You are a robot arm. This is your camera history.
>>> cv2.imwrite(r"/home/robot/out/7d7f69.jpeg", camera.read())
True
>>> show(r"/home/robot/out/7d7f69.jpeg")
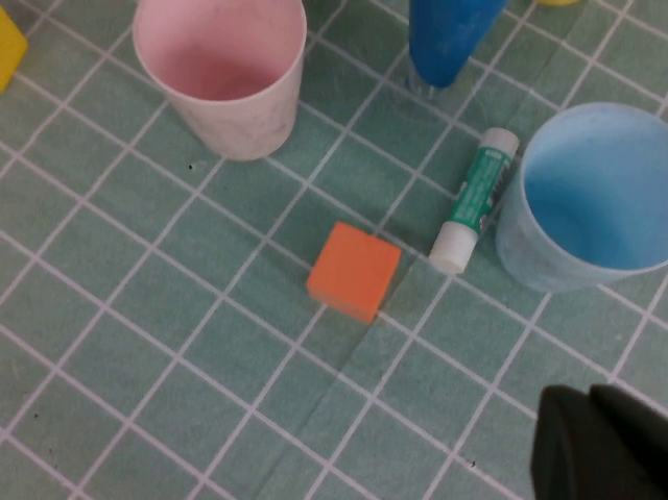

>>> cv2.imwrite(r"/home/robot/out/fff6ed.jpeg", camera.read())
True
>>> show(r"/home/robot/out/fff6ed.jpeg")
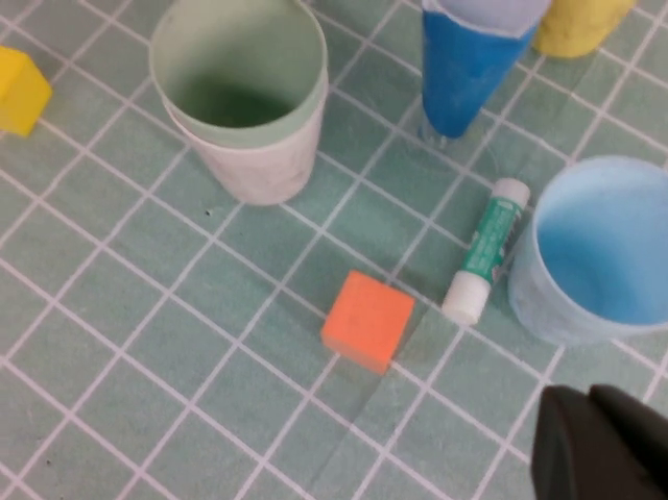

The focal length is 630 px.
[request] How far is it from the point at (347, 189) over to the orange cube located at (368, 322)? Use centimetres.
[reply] Looks like 9.9 centimetres.
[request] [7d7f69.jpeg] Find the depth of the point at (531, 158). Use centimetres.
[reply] Roughly 32.2 centimetres.
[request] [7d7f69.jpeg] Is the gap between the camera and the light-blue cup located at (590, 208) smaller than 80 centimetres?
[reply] yes
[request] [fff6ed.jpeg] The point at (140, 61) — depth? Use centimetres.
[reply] Somewhere near 41.3 centimetres.
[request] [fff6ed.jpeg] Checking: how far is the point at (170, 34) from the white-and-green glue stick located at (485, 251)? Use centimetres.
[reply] roughly 20.5 centimetres
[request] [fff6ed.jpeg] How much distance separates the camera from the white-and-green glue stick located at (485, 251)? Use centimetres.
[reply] Around 36.5 centimetres.
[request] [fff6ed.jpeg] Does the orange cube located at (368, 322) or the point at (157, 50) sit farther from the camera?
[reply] The orange cube located at (368, 322) sits farther back.
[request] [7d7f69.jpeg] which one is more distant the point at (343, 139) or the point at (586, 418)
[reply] Probably the point at (343, 139).
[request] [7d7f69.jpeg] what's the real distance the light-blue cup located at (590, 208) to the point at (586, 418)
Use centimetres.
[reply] Just about 29.6 centimetres.
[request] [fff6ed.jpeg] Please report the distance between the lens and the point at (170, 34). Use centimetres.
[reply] The point at (170, 34) sits about 28.4 centimetres away.
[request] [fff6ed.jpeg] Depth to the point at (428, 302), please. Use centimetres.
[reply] The camera is 36.5 centimetres from the point at (428, 302).
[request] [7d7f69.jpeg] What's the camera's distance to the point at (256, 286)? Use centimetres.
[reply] About 35.7 centimetres from the camera.
